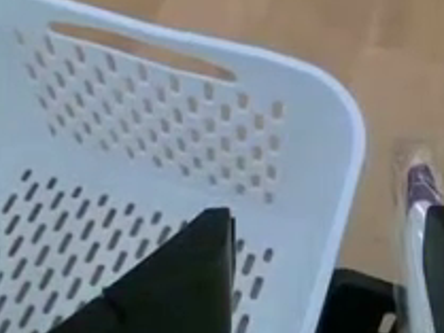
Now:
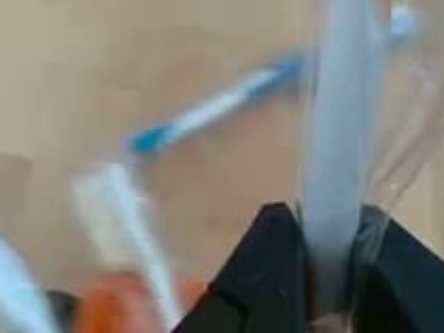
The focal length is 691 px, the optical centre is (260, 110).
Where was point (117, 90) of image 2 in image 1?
out of view
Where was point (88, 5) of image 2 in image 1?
out of view
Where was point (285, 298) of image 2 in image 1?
on the gripper
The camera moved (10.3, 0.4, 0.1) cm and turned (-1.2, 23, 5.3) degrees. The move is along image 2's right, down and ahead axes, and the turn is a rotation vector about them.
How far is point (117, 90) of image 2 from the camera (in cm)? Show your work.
Match in image 1: out of view, so can't triangulate
Estimated depth ≈ 31.6 cm
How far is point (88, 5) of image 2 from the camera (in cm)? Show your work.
Match in image 1: out of view, so can't triangulate
Estimated depth ≈ 33.8 cm
